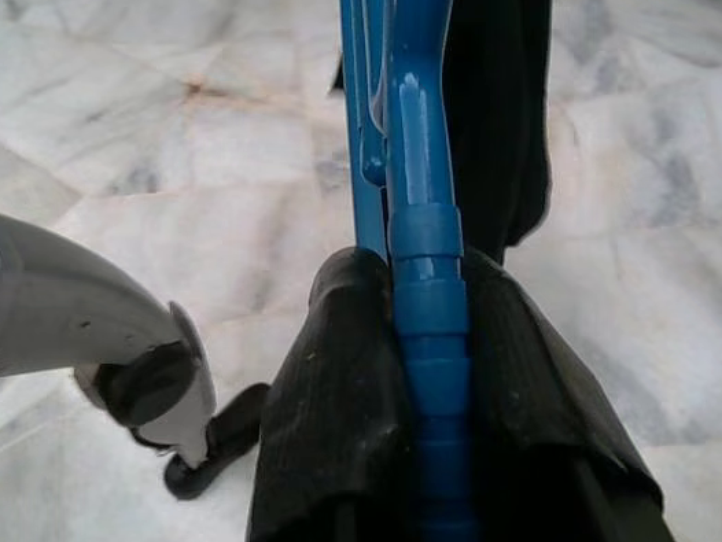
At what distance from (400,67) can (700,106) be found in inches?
40.59

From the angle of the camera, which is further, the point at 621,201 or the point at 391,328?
the point at 621,201

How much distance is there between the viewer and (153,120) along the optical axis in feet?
3.45

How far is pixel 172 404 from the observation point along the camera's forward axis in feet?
1.39

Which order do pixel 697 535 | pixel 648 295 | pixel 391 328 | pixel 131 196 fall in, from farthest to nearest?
pixel 131 196, pixel 648 295, pixel 697 535, pixel 391 328

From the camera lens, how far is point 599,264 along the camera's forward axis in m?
0.81

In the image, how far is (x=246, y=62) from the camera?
109.8 centimetres

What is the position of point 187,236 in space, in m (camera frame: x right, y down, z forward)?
(-0.285, -0.056, 0.909)

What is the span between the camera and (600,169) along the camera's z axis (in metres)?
0.89

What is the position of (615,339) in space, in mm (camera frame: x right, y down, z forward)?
(345, 93, 754)

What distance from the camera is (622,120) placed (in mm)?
923

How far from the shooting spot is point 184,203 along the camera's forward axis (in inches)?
37.12

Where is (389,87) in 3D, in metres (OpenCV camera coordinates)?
(0.004, -0.026, 0.079)

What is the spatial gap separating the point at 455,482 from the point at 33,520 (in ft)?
2.75

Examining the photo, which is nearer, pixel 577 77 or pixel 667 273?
pixel 667 273

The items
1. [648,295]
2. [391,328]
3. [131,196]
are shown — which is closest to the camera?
[391,328]

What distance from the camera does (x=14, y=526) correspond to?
27.92 inches

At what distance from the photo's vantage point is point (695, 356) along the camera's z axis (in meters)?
0.73

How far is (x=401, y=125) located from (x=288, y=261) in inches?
31.33

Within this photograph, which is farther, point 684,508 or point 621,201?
point 621,201

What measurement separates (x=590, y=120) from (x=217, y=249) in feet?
2.13

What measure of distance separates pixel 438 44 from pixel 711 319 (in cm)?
82.9

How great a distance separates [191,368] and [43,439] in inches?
19.03
